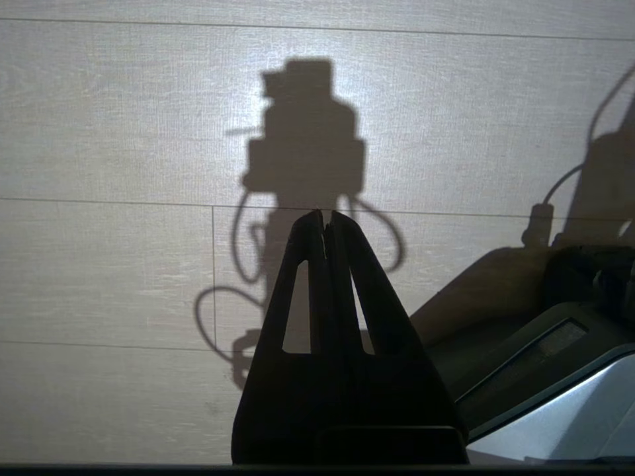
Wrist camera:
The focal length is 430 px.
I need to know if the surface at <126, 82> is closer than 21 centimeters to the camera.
nope
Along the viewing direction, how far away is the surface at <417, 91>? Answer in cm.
Its depth is about 48.5 centimeters.
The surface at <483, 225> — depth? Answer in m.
Around 0.533 meters.
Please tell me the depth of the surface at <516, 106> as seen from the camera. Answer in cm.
About 49.5 centimeters from the camera.
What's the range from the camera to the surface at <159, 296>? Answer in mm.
Maybe 537 millimeters.
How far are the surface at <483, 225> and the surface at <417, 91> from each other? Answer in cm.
I'd say 17.8 centimeters.
